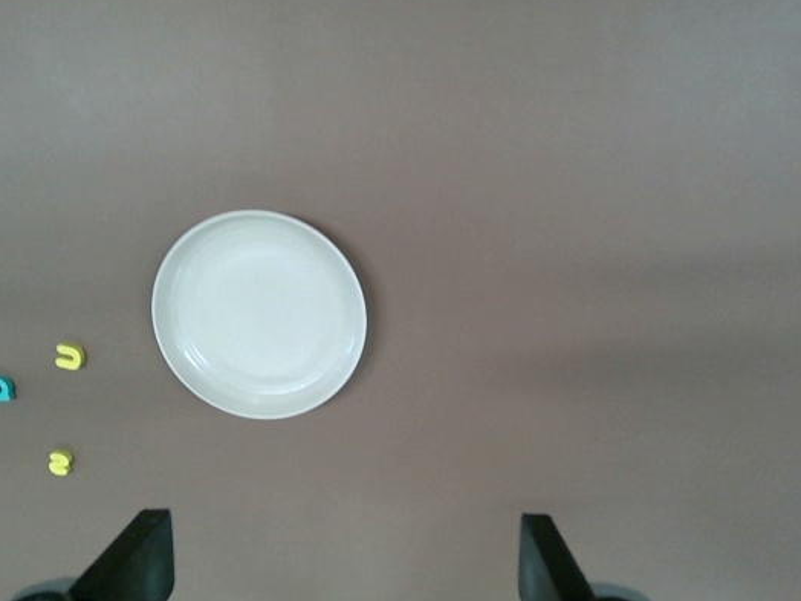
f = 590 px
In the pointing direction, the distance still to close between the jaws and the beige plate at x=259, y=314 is 404 millimeters.
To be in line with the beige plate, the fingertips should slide 110 millimeters to the left.
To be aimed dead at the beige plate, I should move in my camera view up.
